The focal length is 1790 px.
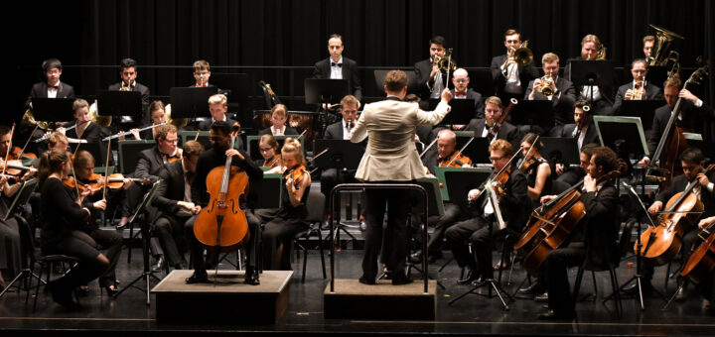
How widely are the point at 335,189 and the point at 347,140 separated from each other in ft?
14.3

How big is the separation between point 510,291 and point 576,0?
34.5 feet

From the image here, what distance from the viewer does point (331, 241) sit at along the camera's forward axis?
1122 centimetres

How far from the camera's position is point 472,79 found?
714 inches

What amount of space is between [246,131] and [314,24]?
3848 millimetres

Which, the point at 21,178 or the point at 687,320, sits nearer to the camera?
the point at 687,320

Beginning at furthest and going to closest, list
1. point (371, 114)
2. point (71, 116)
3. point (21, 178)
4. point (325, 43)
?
point (325, 43) → point (71, 116) → point (21, 178) → point (371, 114)

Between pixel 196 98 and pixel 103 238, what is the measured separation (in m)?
4.35

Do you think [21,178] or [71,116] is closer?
[21,178]

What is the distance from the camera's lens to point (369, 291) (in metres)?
11.3

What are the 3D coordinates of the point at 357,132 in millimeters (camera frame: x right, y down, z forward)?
(3, -236, 11644)

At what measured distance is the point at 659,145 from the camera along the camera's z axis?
14.4 meters

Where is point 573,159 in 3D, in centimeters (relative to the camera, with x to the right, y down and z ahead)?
(182, -8, 1506)

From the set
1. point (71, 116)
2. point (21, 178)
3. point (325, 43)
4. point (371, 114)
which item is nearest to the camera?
point (371, 114)

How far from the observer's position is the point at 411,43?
2361 cm

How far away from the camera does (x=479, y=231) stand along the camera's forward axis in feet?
43.8

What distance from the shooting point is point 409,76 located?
19260mm

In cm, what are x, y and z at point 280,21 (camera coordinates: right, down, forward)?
(-102, -196, 2378)

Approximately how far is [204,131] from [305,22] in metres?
7.19

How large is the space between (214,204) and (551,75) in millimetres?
7339

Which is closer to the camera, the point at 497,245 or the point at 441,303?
the point at 441,303

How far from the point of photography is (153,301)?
1251 cm

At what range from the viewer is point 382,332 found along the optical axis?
10.8 metres
